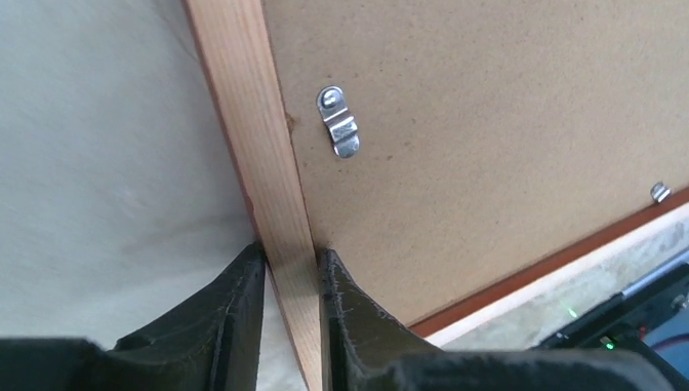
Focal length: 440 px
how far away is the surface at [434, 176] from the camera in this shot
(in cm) about 16.0 cm
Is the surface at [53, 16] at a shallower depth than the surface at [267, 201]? yes
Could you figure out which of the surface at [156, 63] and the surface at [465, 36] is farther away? the surface at [465, 36]
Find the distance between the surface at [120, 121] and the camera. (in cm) about 10.5 cm
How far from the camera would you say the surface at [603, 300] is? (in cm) about 32.8 cm
